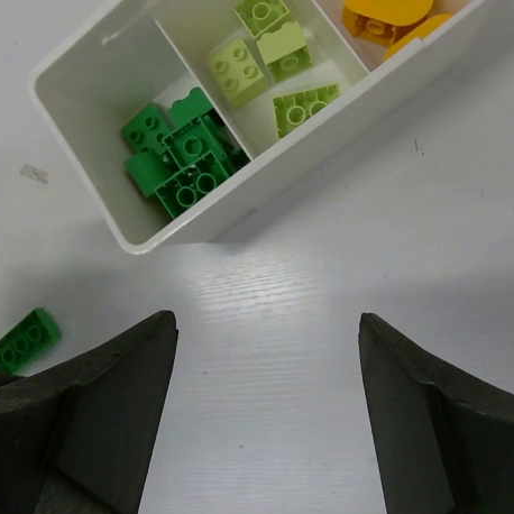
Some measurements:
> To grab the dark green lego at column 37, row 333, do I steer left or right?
left
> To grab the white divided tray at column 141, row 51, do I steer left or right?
left
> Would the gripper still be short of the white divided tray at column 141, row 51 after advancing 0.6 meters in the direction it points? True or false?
false
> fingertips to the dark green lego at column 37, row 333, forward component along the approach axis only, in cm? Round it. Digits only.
11
